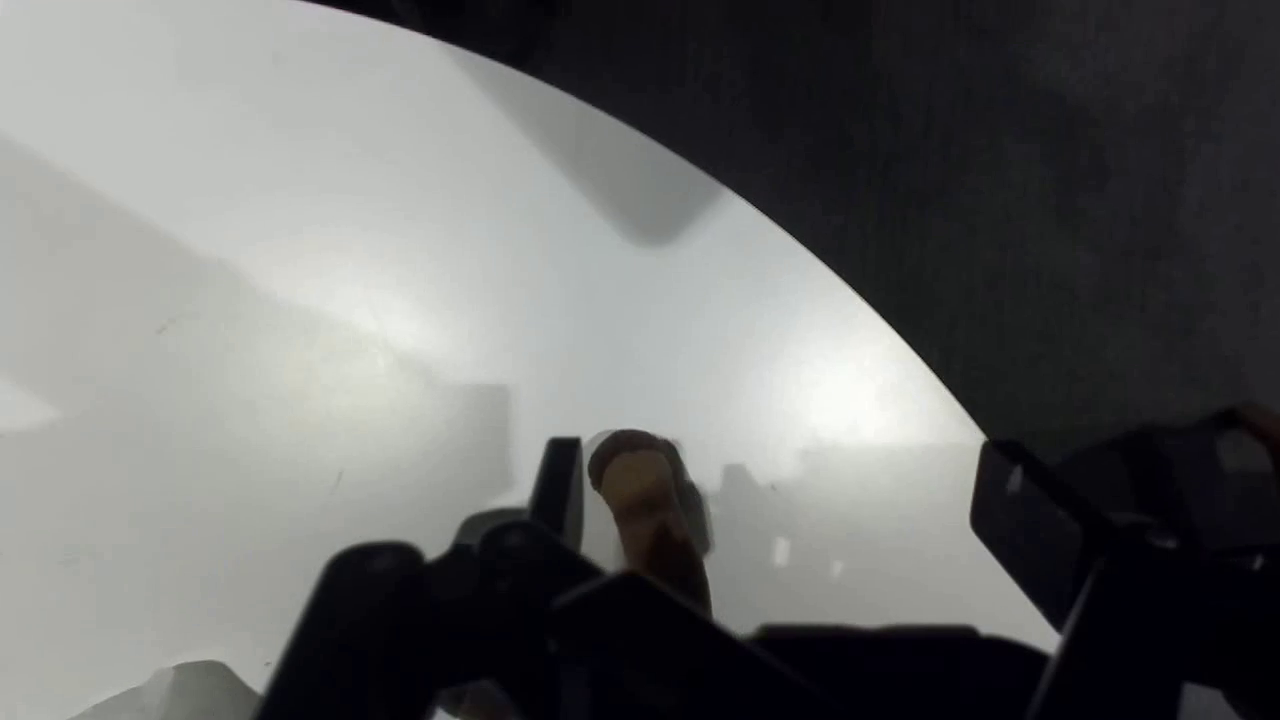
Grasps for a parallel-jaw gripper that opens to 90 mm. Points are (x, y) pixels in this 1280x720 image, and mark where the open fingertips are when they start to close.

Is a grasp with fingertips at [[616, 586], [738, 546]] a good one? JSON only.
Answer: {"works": true}

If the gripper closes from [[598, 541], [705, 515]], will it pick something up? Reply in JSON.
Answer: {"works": true}

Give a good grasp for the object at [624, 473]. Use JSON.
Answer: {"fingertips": [[559, 532], [731, 492]]}

